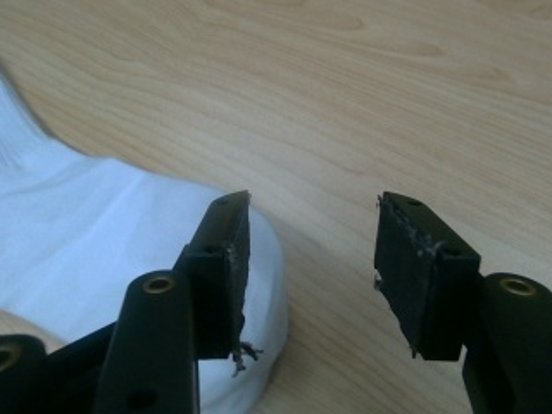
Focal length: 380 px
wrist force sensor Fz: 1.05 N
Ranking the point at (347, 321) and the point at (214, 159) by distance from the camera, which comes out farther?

The point at (214, 159).

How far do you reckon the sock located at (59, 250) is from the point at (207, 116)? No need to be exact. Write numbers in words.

Ten centimetres.

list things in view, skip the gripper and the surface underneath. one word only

sock

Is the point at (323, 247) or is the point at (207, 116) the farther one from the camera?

The point at (207, 116).

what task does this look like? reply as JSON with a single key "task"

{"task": "likely picking up or moving a white sock on a wood-grain surface"}

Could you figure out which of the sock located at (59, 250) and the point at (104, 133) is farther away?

The point at (104, 133).

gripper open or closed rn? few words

open, nothing between the jaws

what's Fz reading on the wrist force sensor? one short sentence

Fz is reading 1.05 N.

